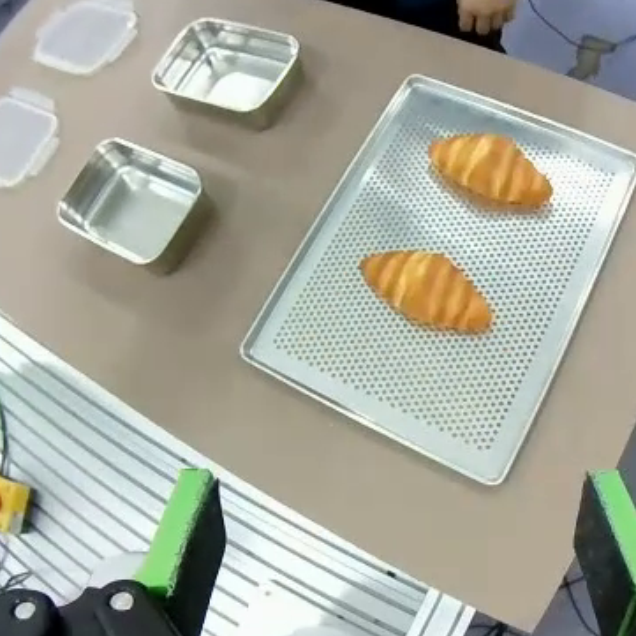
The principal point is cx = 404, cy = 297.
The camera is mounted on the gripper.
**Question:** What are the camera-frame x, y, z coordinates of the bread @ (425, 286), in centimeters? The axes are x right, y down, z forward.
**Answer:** (2.0, -1.1, 62.9)

